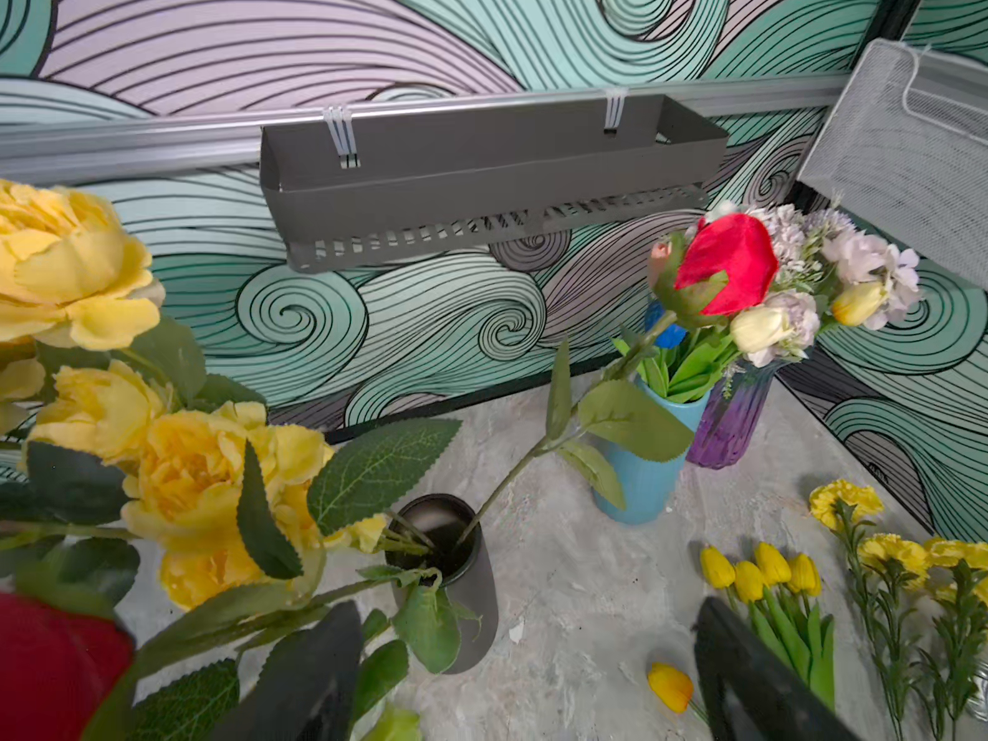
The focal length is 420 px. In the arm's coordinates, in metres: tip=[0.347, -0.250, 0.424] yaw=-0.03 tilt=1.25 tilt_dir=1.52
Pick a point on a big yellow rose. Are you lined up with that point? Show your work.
Big yellow rose: pixel (46, 272)
Where the gripper would land if lowered vertically: below the image
Gap right in the image: about -0.155 m
Gap up in the image: about 0.086 m
Image right, in the arm's axes = (cos(yaw), sin(yaw)) = (cos(-0.03), sin(-0.03)) = (1.000, -0.030)
Image up, in the arm's axes = (-sin(yaw), cos(yaw)) = (0.030, 1.000)
Move = gap right * image right + gap up * image up = -0.155 * (1.000, -0.030) + 0.086 * (0.030, 1.000) = (-0.152, 0.091) m
New position = tip + move = (0.347, -0.250) + (-0.152, 0.091) = (0.195, -0.159) m
Distance to move = sqrt((-0.152)^2 + 0.091^2) = 0.177 m
Lined up (within 0.02 m)? 0.177 >= 0.02, so no
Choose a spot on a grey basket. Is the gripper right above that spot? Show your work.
Grey basket: pixel (437, 181)
Where the gripper would land if lowered vertically: below the image
Gap right in the image: about -0.063 m
Gap up in the image: about 0.281 m
Image right, in the arm's axes = (cos(yaw), sin(yaw)) = (cos(-0.03), sin(-0.03)) = (1.000, -0.030)
Image up, in the arm's axes = (-sin(yaw), cos(yaw)) = (0.030, 1.000)
Move = gap right * image right + gap up * image up = -0.063 * (1.000, -0.030) + 0.281 * (0.030, 1.000) = (-0.055, 0.283) m
New position = tip + move = (0.347, -0.250) + (-0.055, 0.283) = (0.292, 0.033) m
Distance to move = sqrt((-0.055)^2 + 0.283^2) = 0.288 m
Lined up (within 0.02 m)? 0.288 >= 0.02, so no
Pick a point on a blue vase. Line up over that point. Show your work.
Blue vase: pixel (649, 480)
Where the gripper would land if lowered vertically: below the image
Gap right in the image: about 0.157 m
Gap up in the image: about 0.228 m
Image right, in the arm's axes = (cos(yaw), sin(yaw)) = (cos(-0.03), sin(-0.03)) = (1.000, -0.030)
Image up, in the arm's axes = (-sin(yaw), cos(yaw)) = (0.030, 1.000)
Move = gap right * image right + gap up * image up = 0.157 * (1.000, -0.030) + 0.228 * (0.030, 1.000) = (0.164, 0.223) m
New position = tip + move = (0.347, -0.250) + (0.164, 0.223) = (0.511, -0.027) m
Distance to move = sqrt(0.164^2 + 0.223^2) = 0.277 m
Lined up before moving (within 0.02 m)? 0.277 >= 0.02, so no
